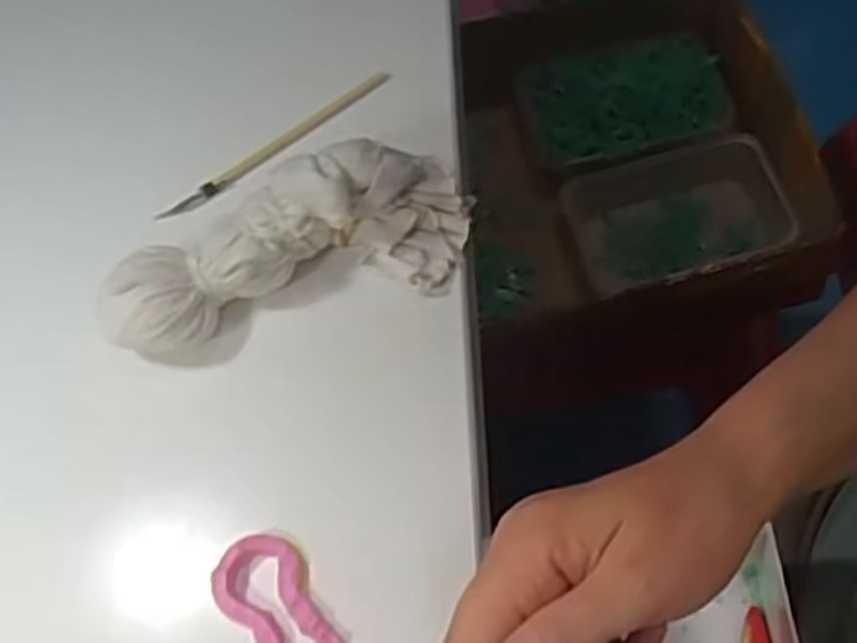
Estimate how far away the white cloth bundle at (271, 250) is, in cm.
37.9
